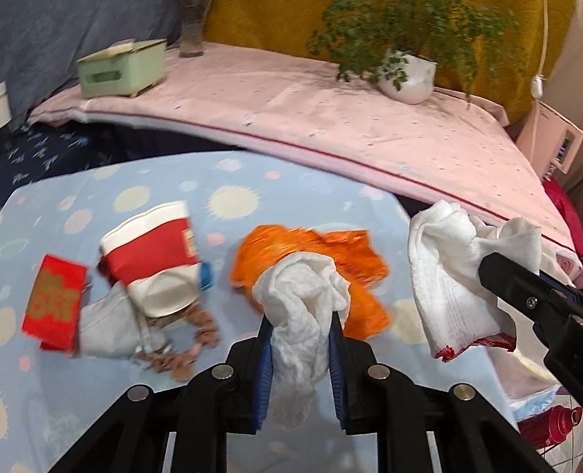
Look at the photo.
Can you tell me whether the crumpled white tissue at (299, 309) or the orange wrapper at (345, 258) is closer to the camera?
The crumpled white tissue, I think.
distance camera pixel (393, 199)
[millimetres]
The camera is 393 millimetres from pixel (393, 199).
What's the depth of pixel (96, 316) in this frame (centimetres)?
Depth: 20.0 centimetres.
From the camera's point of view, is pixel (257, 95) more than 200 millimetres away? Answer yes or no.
yes
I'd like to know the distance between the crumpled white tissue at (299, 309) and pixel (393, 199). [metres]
Around 0.337 metres.
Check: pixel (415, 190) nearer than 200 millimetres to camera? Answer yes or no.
no
